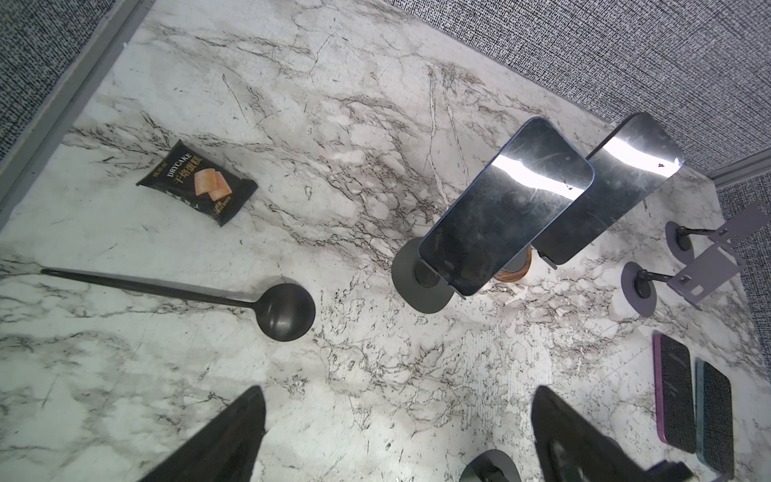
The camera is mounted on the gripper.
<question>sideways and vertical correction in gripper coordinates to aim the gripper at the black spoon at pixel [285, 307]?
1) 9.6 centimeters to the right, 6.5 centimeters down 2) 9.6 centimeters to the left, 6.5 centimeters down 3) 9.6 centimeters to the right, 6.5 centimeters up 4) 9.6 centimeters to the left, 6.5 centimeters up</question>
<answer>2) 9.6 centimeters to the left, 6.5 centimeters down</answer>
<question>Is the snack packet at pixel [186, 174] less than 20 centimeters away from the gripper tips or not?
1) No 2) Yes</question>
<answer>1) No</answer>
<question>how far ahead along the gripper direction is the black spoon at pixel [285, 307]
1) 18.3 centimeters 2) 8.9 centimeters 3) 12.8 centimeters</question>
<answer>3) 12.8 centimeters</answer>
